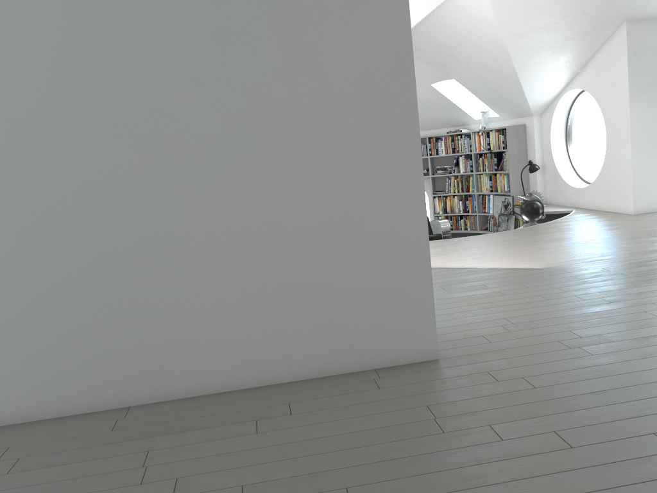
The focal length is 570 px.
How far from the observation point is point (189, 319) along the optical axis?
293cm

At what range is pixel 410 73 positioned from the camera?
2936mm

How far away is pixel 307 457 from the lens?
88.5 inches

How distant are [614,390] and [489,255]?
3.29 m

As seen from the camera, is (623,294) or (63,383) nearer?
(63,383)

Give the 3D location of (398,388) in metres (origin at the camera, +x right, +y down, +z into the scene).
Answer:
(0.34, 0.78, 2.80)

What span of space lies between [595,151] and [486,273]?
69.8ft

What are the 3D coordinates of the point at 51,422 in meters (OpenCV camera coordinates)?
(-1.38, 0.96, 2.84)

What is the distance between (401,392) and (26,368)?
6.14 ft

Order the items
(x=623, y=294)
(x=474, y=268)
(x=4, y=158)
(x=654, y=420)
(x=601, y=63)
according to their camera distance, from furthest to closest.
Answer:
(x=601, y=63) > (x=474, y=268) > (x=623, y=294) > (x=4, y=158) > (x=654, y=420)

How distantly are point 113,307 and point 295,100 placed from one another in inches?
54.7

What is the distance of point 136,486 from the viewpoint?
7.12 ft

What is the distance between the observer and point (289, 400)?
2.80 meters

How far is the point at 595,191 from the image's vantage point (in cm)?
819

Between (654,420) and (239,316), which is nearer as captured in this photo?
(654,420)

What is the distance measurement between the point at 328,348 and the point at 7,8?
7.47ft

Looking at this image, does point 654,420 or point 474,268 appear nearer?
point 654,420

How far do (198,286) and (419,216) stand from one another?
3.98 ft

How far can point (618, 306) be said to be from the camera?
3.71 metres

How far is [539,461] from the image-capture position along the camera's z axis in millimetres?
2051

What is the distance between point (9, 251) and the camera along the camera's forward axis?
109 inches

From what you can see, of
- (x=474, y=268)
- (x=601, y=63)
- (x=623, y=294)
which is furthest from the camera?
(x=601, y=63)

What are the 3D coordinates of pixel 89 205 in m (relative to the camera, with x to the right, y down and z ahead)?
(-1.18, -0.12, 2.80)
